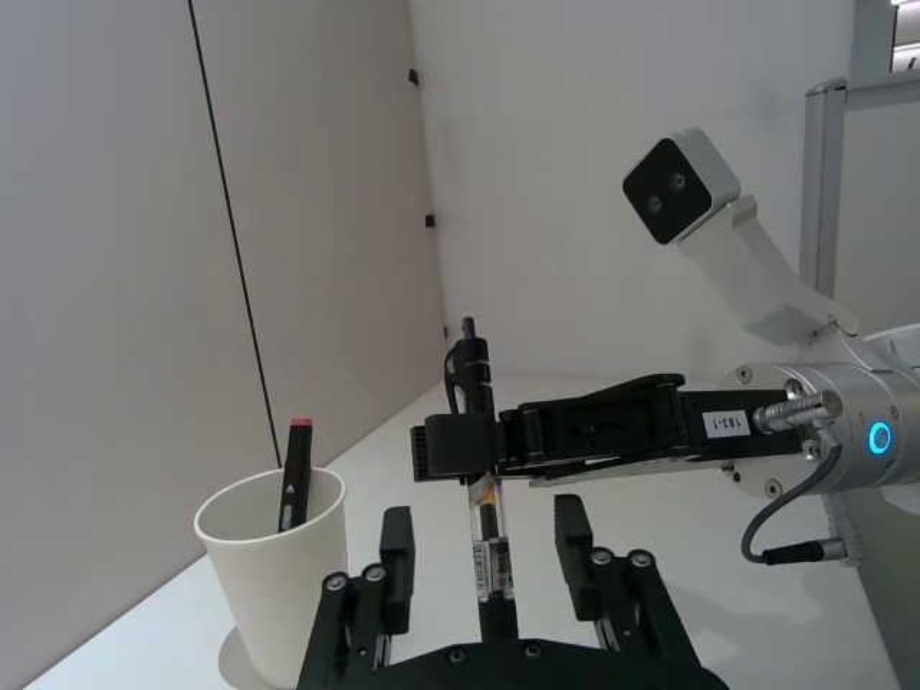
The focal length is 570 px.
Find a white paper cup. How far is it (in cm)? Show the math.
Location: (269, 571)
Edges: (228, 600), (345, 550)
Span in pixels = √((345 - 228)² + (600 - 550)²) = 127 px
True span ≈ 6.9 cm
Depth = focal length × true span / span in pixels = 570 × 6.9 / 127 = 31.0 cm
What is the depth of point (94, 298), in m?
0.399
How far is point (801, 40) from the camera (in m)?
0.650
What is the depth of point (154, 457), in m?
0.442
